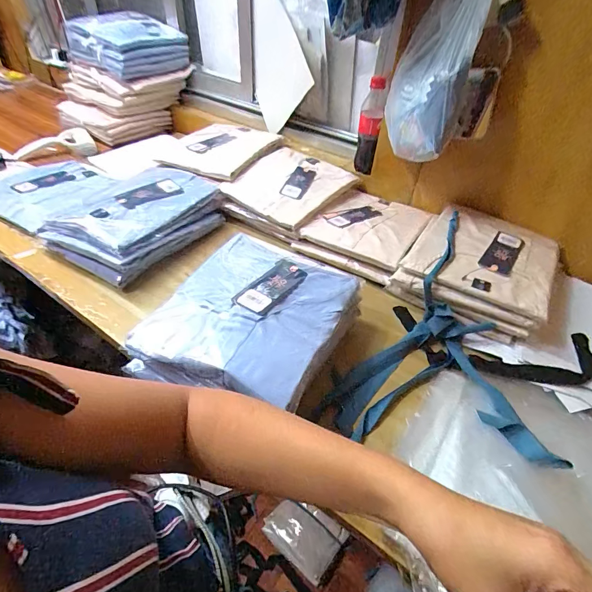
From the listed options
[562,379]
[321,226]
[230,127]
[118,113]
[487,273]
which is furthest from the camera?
[118,113]

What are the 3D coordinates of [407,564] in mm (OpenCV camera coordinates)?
(108, 262, 354)

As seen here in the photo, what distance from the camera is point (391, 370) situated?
20.74 inches

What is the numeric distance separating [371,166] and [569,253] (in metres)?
0.425

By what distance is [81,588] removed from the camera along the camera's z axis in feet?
0.537

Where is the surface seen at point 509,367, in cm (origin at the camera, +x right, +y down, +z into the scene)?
(31.1, 10.4, 53.0)

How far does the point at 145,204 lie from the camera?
0.651m

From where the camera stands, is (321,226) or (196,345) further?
(321,226)

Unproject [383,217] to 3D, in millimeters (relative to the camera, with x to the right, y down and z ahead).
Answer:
(176, -159, 732)

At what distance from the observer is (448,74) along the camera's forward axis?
0.543 metres

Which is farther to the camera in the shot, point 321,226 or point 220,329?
point 321,226

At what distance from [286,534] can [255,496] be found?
0.511 ft

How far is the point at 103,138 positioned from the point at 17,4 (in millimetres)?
880

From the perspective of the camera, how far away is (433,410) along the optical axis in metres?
0.470

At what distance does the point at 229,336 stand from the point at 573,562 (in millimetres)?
325

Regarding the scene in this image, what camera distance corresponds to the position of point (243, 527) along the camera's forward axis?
1106 millimetres

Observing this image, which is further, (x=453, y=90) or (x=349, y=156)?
(x=349, y=156)

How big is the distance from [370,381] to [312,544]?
818 mm

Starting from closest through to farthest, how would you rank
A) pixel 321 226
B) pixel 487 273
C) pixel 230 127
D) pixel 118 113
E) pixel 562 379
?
1. pixel 562 379
2. pixel 487 273
3. pixel 321 226
4. pixel 230 127
5. pixel 118 113

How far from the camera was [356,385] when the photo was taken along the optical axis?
1.642ft

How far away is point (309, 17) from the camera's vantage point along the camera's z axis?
2.806 feet

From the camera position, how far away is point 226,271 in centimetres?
50.7

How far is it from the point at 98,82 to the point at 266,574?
1.463 metres
